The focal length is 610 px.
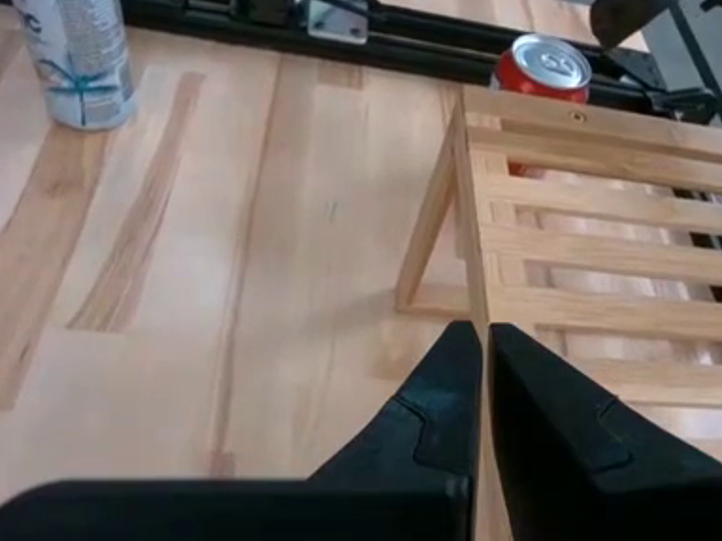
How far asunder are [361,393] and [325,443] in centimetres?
3.6

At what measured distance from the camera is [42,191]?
0.414 metres

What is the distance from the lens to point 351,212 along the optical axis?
442 millimetres

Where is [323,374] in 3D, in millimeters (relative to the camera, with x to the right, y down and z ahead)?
(-21, 60, 367)

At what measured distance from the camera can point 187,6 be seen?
525 millimetres

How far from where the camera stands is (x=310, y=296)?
396mm

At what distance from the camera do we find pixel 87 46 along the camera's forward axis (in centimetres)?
39.3

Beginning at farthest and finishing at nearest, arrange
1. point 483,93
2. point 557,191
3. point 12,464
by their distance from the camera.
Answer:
point 12,464 → point 483,93 → point 557,191

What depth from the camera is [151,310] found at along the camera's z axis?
0.376 meters

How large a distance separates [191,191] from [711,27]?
2814 millimetres

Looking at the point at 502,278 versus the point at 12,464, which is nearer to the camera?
the point at 502,278

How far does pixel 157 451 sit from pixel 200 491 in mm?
319

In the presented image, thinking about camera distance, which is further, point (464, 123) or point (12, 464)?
point (12, 464)

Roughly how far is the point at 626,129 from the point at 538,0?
0.467 m

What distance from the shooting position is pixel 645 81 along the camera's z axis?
1.848 ft

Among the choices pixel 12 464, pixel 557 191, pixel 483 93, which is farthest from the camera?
pixel 12 464

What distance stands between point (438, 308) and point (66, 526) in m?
0.367

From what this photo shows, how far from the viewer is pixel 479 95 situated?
0.271 meters

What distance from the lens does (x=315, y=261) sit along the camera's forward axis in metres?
0.413

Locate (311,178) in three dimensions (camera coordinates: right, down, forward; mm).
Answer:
(-34, -68, 456)

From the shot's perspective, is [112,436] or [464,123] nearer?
[464,123]

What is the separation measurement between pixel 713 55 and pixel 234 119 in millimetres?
2523

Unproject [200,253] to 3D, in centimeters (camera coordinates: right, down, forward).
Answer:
(-10.0, -1.1, 40.3)
